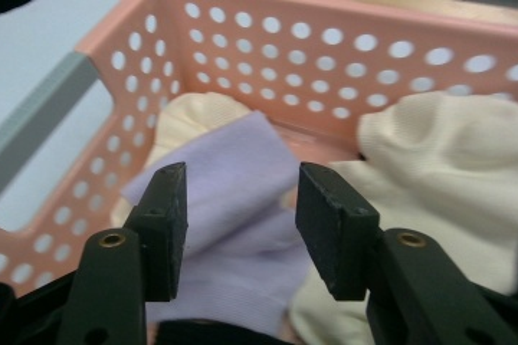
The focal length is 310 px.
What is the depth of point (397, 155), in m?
0.142
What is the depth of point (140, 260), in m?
0.062
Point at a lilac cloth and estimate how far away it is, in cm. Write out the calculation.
Location: (246, 260)
Endpoints: (202, 137), (239, 324)
Size in pixels = √((239 - 202)² + (324 - 137)²) = 191 px
Physical size ≈ 9.2 cm
Depth = focal length × physical size / size in pixels = 310 × 9.2 / 191 = 14.9 cm
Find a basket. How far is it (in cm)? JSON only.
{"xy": [317, 61], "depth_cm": 15.9}
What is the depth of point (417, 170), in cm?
13.6
